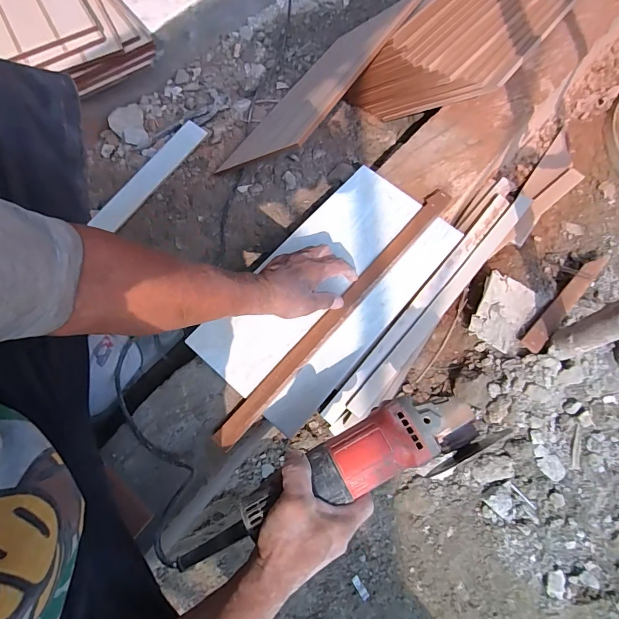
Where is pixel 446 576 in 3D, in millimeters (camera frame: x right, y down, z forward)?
(191, 373, 530)

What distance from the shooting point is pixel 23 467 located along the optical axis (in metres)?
0.268

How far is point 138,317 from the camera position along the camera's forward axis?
327 mm

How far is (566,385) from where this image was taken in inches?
23.35

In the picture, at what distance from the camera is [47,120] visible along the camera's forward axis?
330 millimetres

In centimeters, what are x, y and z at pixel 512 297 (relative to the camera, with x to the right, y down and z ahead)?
(32.6, -2.0, 61.2)

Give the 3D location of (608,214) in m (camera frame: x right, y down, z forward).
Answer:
(0.581, -0.184, 0.738)

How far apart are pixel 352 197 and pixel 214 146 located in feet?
1.131

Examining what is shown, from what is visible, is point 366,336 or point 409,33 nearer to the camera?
point 366,336

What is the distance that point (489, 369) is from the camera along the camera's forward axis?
1.936 feet

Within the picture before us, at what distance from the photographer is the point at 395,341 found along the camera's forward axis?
60.5 cm

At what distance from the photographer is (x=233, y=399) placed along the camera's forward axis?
50.7 cm

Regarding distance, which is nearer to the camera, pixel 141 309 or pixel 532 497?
pixel 141 309

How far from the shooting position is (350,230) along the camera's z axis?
1.920ft

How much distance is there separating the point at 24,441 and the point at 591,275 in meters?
0.793

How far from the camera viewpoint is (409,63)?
664 mm

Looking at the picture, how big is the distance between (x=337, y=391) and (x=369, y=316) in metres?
0.133

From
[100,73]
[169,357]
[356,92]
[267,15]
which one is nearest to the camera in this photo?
[169,357]

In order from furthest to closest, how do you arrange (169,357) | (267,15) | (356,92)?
1. (267,15)
2. (356,92)
3. (169,357)

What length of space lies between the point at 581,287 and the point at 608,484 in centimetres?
31.0

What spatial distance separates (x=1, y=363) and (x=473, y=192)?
0.734 meters

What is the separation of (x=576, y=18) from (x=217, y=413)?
3.220 feet

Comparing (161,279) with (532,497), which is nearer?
(161,279)
